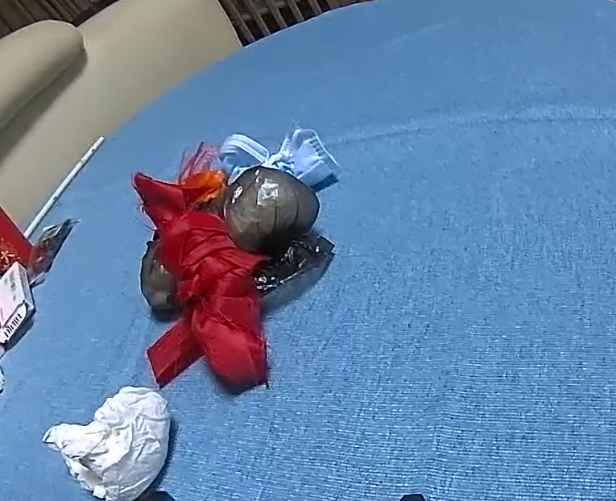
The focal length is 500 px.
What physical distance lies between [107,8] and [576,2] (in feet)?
2.671

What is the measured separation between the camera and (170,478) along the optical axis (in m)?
0.216

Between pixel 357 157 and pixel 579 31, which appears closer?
pixel 357 157

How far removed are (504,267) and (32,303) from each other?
0.405 m

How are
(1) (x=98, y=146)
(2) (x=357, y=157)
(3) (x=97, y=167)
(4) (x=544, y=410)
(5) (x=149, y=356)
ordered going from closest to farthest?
1. (4) (x=544, y=410)
2. (5) (x=149, y=356)
3. (2) (x=357, y=157)
4. (3) (x=97, y=167)
5. (1) (x=98, y=146)

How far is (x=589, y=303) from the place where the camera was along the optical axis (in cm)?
19.5

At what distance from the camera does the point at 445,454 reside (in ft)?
0.568

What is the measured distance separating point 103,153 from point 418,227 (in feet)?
1.845

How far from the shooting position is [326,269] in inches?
11.05

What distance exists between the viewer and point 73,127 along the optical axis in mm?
725

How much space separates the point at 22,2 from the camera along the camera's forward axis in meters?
3.131

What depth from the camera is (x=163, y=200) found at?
266 millimetres

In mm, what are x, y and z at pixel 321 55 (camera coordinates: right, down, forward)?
(19, -238, 569)

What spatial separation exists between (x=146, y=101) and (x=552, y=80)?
2.290 feet

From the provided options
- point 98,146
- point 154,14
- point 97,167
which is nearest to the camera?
point 97,167

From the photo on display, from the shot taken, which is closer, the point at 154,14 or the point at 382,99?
the point at 382,99

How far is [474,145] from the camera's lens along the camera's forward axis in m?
0.314

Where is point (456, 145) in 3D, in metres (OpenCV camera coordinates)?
(0.099, -0.075, 0.322)

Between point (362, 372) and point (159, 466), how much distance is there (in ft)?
0.353

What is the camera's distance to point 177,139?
0.562m

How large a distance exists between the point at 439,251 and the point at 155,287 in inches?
6.71

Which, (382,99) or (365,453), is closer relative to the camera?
(365,453)

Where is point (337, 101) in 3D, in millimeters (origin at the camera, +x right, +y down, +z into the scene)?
(28, -140, 447)
